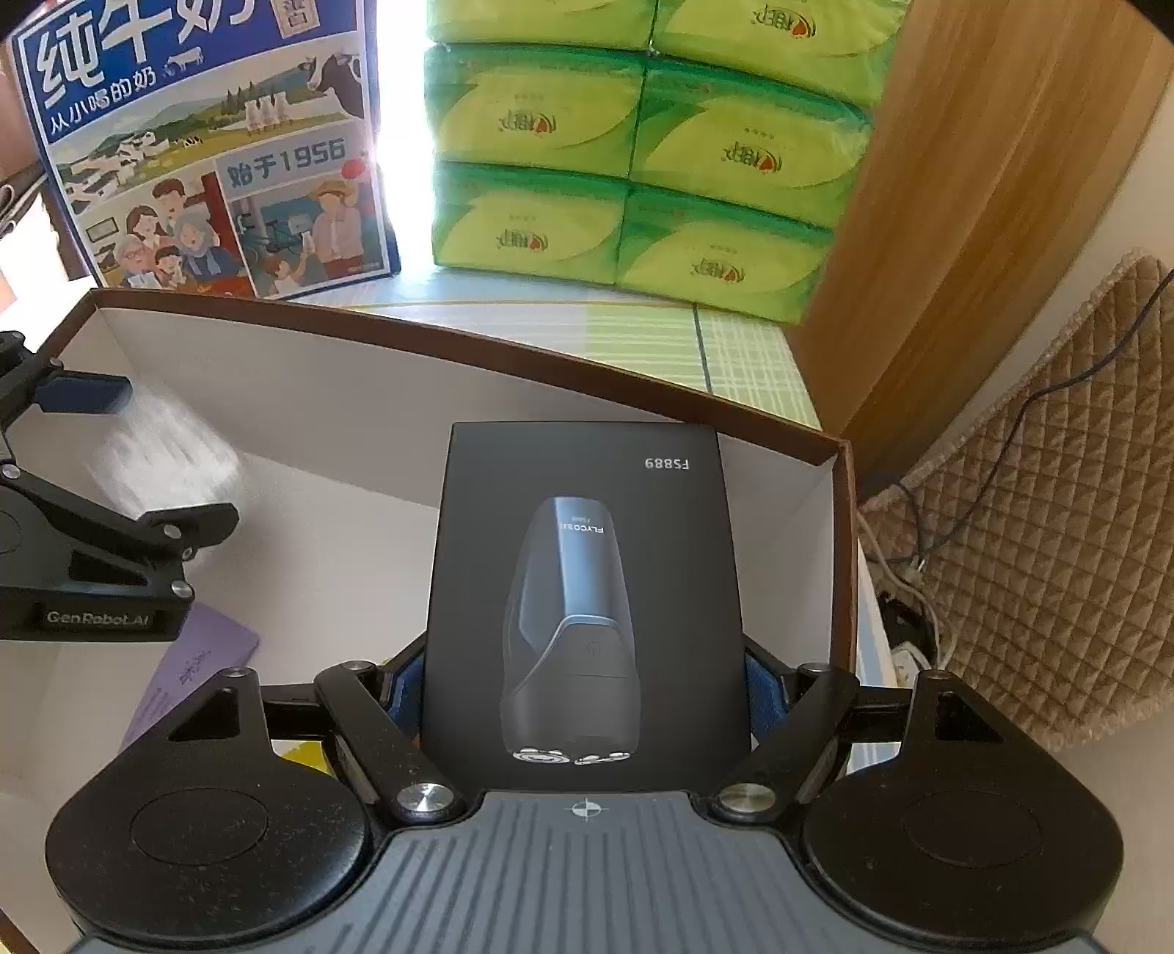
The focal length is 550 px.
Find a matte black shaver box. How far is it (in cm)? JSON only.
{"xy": [585, 657], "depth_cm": 11.4}
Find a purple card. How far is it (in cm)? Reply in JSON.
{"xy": [210, 643], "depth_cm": 20.8}
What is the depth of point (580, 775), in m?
0.104
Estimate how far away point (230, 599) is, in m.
0.226
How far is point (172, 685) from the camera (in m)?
0.187
